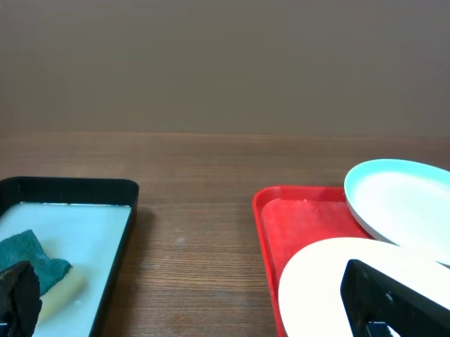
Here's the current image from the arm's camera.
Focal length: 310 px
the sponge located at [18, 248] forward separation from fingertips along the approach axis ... 160 mm
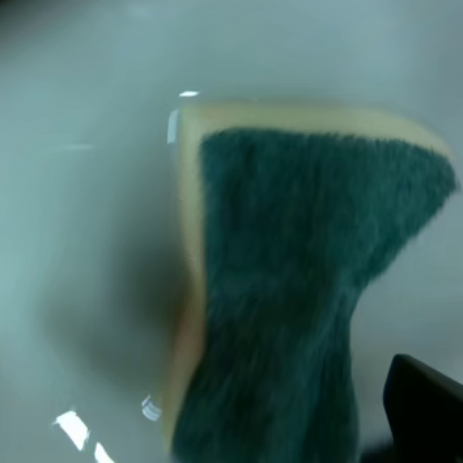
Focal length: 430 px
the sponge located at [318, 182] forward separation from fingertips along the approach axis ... 27 mm
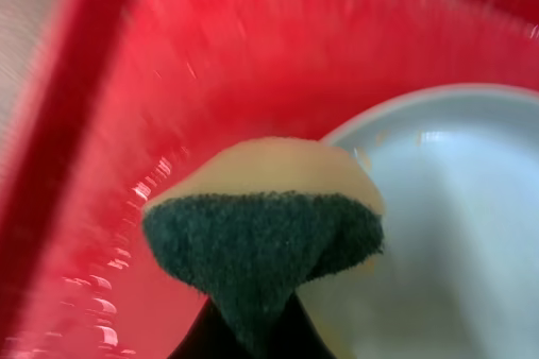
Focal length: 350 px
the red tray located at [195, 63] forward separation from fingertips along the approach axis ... 51 mm
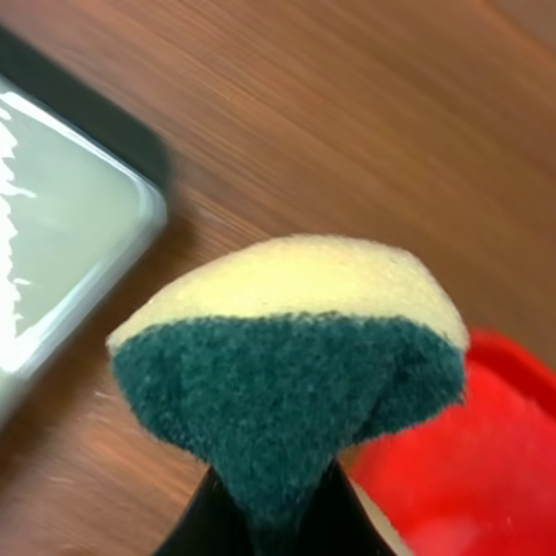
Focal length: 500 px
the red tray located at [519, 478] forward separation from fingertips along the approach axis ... 121 mm
